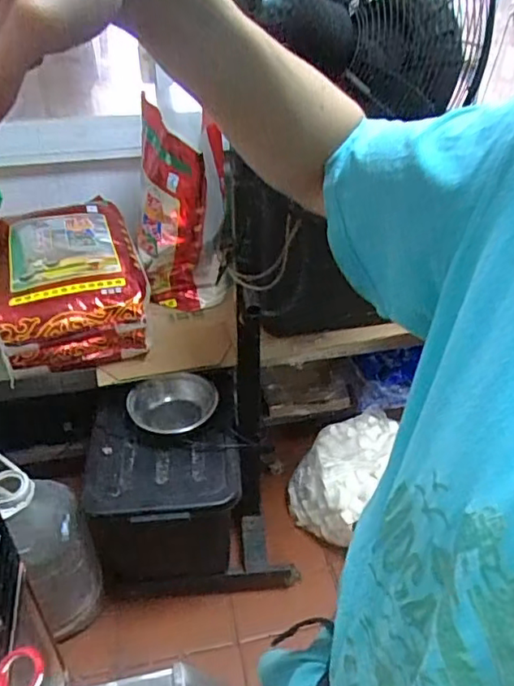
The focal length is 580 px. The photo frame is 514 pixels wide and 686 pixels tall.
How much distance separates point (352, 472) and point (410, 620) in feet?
4.390

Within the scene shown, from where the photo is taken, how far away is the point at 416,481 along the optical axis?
28.7 cm

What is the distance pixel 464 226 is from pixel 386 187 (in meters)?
0.091

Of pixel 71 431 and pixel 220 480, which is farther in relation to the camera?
pixel 71 431

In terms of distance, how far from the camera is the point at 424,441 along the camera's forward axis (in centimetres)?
29.2

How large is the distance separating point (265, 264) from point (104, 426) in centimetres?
60.5

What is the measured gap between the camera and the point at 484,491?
23.5 cm

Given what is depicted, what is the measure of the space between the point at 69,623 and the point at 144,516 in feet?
1.339

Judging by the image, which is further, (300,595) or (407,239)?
(300,595)

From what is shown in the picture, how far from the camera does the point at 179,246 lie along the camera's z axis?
1.594m

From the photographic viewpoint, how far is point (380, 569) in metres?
0.311

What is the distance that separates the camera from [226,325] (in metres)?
1.717

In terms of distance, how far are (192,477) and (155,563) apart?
12.57 inches

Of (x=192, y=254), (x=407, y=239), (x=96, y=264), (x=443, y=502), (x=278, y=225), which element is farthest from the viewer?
(x=192, y=254)

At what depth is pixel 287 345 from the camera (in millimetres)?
1564

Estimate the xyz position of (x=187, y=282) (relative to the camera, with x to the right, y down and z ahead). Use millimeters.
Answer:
(-199, -176, 1671)

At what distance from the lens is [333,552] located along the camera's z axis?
159.8cm

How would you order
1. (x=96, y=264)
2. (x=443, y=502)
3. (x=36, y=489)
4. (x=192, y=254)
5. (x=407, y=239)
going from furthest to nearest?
(x=192, y=254)
(x=96, y=264)
(x=36, y=489)
(x=407, y=239)
(x=443, y=502)

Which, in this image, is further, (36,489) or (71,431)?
(71,431)

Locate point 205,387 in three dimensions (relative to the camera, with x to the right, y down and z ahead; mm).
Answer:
(-138, 118, 1533)

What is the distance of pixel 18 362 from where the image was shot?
1405 millimetres

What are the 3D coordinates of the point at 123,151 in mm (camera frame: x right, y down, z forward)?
(-431, -617, 1858)

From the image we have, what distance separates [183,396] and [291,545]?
516 millimetres
